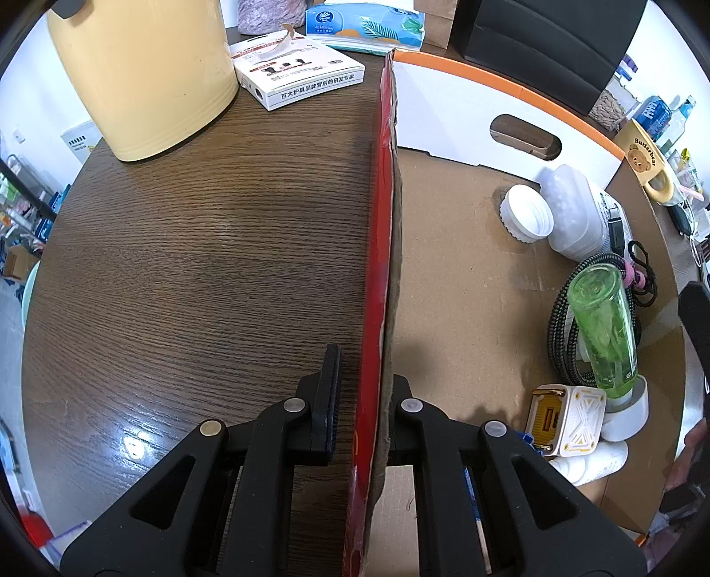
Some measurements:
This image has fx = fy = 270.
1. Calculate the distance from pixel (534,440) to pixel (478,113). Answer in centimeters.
About 20.0 centimeters.
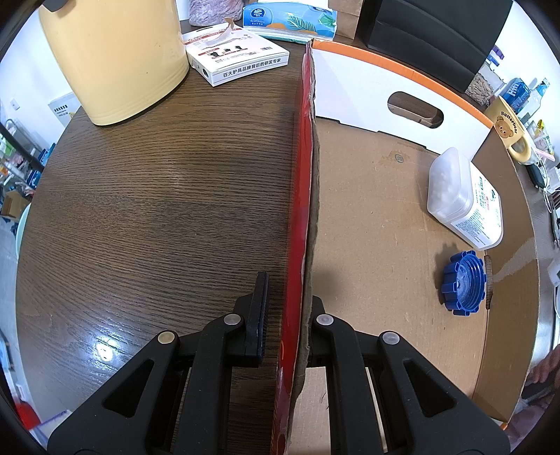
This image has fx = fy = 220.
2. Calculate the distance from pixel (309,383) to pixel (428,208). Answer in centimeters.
About 16.5 centimeters.
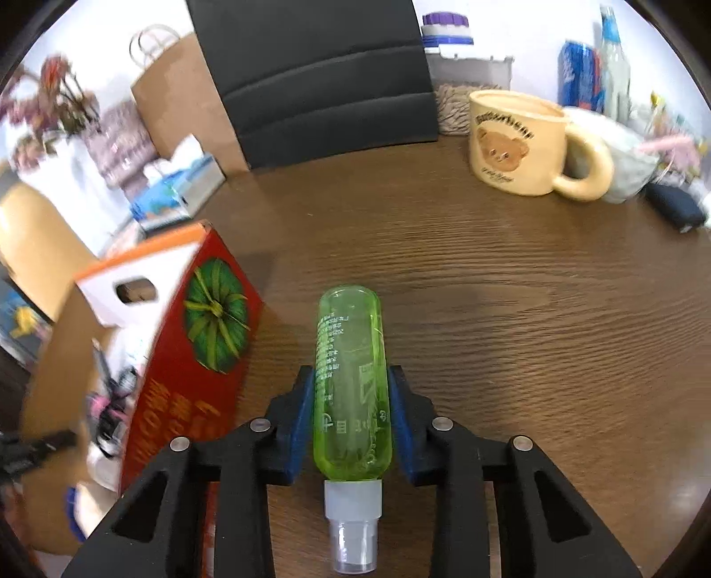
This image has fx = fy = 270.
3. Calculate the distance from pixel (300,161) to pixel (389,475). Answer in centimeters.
About 34.9 centimeters.
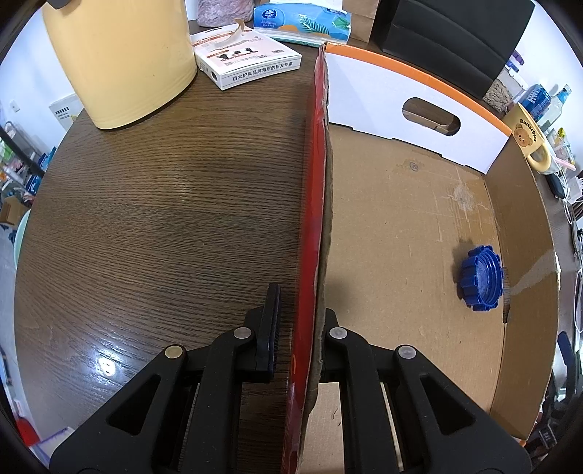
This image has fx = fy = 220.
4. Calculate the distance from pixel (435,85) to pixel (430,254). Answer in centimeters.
About 13.8 centimeters.
